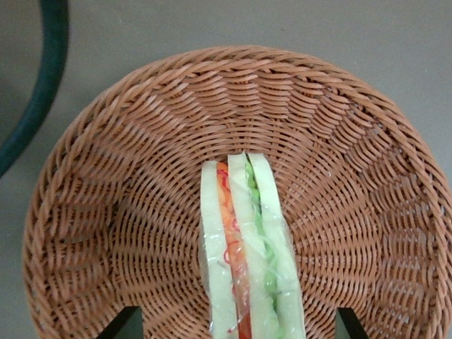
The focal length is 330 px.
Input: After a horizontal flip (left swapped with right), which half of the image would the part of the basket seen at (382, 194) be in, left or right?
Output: left
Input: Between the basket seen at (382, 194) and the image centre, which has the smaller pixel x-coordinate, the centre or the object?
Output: the centre
